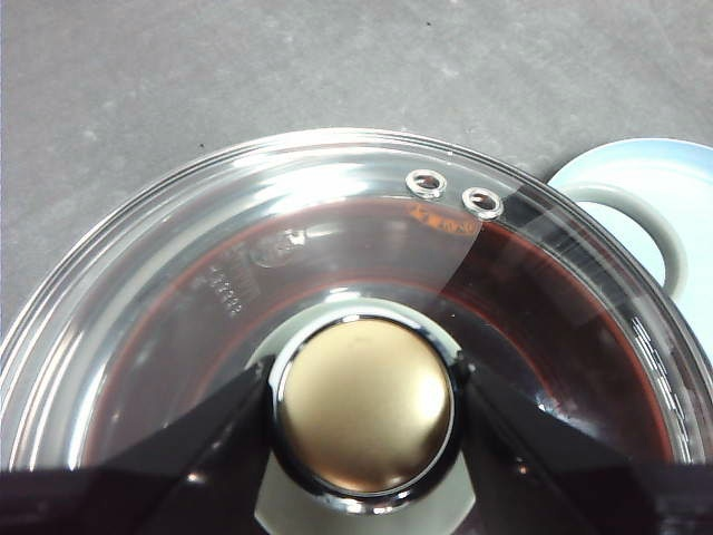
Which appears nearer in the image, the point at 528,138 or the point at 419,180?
the point at 419,180

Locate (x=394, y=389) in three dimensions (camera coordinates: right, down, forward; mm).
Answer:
(7, 28, 116)

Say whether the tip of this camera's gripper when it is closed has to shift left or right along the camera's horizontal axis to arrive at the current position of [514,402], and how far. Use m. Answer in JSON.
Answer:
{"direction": "right", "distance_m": 0.030}

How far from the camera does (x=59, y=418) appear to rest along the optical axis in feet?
0.590

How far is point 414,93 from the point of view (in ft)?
1.373

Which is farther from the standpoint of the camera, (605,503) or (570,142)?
(570,142)

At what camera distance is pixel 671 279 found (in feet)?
0.736

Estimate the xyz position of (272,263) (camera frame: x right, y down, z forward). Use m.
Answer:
(-0.039, -0.002, 0.215)

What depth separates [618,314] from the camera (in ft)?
0.633

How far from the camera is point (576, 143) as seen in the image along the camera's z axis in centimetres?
39.5

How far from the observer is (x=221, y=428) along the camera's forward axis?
0.095 m

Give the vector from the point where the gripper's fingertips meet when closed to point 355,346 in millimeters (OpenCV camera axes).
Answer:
(-2, -8, -12)

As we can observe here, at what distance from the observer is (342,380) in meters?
0.117

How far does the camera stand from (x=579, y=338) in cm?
19.8

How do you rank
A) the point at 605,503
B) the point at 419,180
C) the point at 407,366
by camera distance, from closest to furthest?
the point at 605,503 → the point at 407,366 → the point at 419,180

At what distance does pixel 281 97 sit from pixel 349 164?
22.8 cm

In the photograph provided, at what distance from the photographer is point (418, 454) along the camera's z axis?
0.363 feet

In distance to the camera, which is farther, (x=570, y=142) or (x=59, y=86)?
(x=59, y=86)

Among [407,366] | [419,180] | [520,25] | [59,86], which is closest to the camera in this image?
[407,366]

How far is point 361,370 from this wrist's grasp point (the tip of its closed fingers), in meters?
0.015

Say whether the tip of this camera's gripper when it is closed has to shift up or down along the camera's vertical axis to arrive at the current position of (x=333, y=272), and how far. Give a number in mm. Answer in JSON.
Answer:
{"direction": "up", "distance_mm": 25}

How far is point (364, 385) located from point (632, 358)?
12.3cm

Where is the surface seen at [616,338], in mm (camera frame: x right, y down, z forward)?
(95, 26, 192)

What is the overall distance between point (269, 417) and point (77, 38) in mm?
468

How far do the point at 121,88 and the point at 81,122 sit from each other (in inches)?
1.68

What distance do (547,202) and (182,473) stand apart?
0.176 meters

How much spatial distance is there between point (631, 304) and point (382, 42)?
1.114ft
